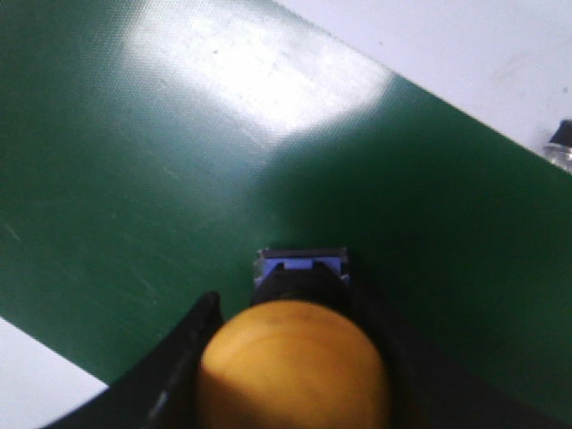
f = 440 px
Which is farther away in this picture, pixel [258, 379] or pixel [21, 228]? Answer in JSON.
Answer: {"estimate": "pixel [21, 228]"}
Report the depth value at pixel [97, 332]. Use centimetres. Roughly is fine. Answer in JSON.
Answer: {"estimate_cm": 16}
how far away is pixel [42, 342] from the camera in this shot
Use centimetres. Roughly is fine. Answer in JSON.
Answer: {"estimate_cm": 16}
